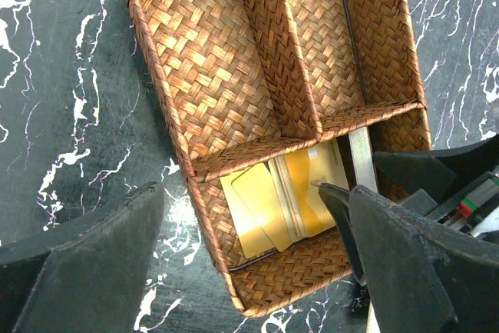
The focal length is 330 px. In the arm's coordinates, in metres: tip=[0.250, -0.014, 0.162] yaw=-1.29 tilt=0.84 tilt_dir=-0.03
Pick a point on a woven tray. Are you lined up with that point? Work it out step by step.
Woven tray: pixel (279, 44)
Where the gripper would land, going straight down: (221, 168)
Error right in the image ≈ 0.051 m
Error up in the image ≈ 0.088 m
Image right, in the arm's axes = (cos(yaw), sin(yaw)) = (cos(-1.29), sin(-1.29)) = (0.277, -0.961)
Image up, in the arm's axes = (-sin(yaw), cos(yaw)) = (0.961, 0.277)
Move = error right · image right + error up · image up = 0.051 · (0.277, -0.961) + 0.088 · (0.961, 0.277) = (0.099, -0.025) m
Target = tip + move = (0.250, -0.014) + (0.099, -0.025) = (0.349, -0.039) m
Length of the move = √(0.099² + (-0.025)²) = 0.102 m
Lined up (within 0.02 m)? 0.102 ≥ 0.02, so no
